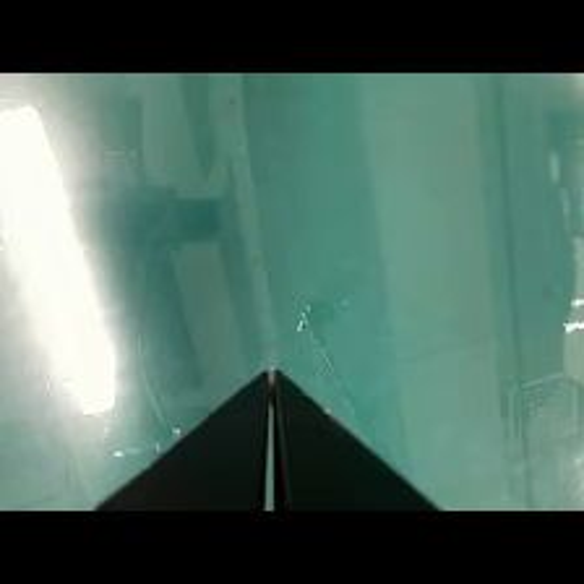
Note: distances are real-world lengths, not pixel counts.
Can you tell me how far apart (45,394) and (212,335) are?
81 mm

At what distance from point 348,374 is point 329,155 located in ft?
0.356

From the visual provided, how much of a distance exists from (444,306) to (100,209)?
17.5cm

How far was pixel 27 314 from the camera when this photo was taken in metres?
0.274

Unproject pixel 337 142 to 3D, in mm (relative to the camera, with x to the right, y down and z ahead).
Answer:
(31, -75, 293)

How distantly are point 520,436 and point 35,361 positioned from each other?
260 millimetres

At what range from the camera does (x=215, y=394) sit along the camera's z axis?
0.302m

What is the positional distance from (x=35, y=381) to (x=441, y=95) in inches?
9.13

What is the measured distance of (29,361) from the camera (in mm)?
279

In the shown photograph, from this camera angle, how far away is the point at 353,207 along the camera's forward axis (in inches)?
11.92

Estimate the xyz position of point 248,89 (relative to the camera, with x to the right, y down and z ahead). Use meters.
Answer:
(-0.010, -0.092, 0.272)

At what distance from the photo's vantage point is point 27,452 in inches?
11.41

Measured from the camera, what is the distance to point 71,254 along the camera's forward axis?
10.69 inches

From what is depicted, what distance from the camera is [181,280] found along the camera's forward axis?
28.5 centimetres

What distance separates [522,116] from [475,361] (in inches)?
4.96

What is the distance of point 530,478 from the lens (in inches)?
14.16

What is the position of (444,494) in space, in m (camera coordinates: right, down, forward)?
(0.096, 0.108, 0.350)

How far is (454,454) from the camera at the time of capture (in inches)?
13.60
